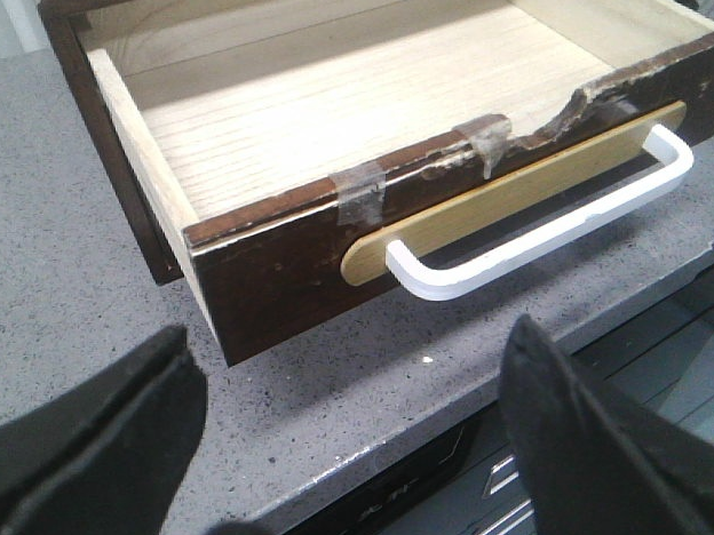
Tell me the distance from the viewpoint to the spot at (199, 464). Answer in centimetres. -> 32.4 cm
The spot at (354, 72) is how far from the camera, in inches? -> 14.7 in
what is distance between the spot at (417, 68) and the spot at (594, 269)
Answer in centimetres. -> 19.1 cm
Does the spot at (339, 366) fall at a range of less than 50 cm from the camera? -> yep
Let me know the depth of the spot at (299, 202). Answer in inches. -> 7.8 in
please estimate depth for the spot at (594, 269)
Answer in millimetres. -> 408 mm
